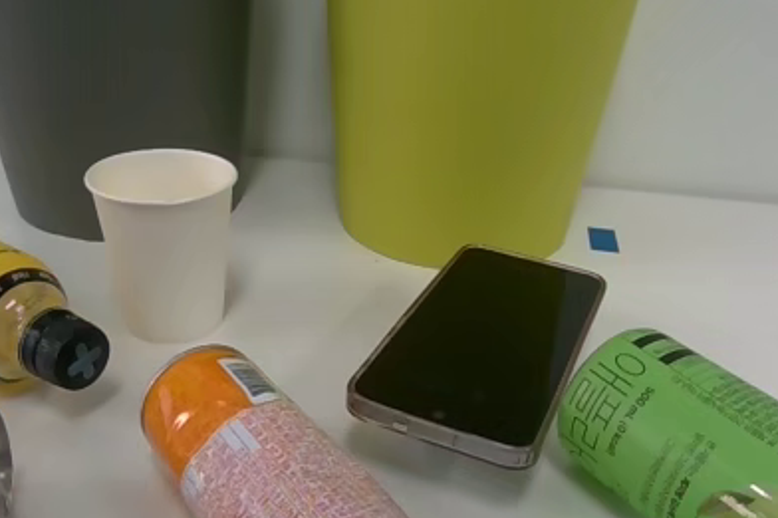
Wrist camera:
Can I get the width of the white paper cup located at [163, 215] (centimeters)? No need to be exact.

6 cm

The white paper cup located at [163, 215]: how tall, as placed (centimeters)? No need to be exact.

8 cm

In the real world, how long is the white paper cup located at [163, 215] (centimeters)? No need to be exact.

10 cm

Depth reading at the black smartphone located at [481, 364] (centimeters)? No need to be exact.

33 cm

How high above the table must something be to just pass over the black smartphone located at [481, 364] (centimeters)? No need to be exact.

4 cm

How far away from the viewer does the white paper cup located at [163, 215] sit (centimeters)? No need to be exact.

35 cm

